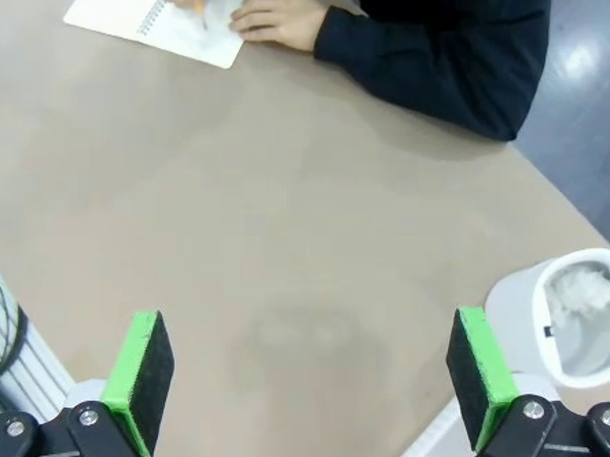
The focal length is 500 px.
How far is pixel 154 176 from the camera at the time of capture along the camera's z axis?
0.59 meters

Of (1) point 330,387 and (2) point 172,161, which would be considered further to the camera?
(2) point 172,161

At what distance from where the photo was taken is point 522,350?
46.5 cm

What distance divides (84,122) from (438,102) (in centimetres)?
44.9

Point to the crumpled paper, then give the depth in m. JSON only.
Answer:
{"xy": [583, 299], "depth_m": 0.477}

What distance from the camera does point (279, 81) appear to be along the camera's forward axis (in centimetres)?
61.6

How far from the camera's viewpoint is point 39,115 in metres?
0.61

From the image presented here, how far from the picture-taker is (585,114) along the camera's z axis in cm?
158.3

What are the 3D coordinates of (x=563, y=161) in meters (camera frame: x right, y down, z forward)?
(0.885, -0.226, 1.547)

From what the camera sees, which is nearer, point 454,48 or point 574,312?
point 574,312

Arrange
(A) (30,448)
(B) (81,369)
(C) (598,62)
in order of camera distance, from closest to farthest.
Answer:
(A) (30,448) < (B) (81,369) < (C) (598,62)

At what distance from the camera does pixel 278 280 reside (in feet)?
1.85

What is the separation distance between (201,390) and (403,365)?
22.9 cm

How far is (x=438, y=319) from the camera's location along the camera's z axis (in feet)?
1.82

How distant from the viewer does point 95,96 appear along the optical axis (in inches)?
24.10

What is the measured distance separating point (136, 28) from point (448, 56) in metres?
0.42

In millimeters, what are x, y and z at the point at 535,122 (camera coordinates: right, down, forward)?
(789, -362, 1572)

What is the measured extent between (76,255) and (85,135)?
156 mm

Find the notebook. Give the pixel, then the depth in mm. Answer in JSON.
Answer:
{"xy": [133, 0], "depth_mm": 641}
